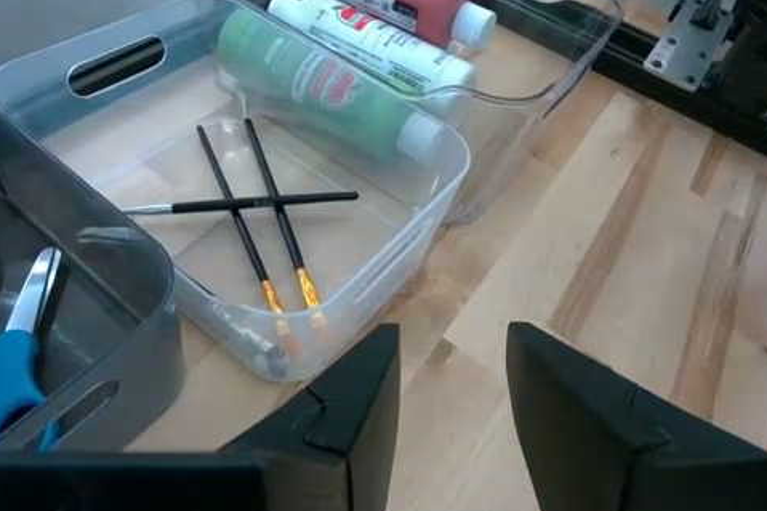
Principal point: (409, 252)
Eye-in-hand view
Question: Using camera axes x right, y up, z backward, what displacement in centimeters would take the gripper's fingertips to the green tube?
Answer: (-9.1, 13.4, -21.2)

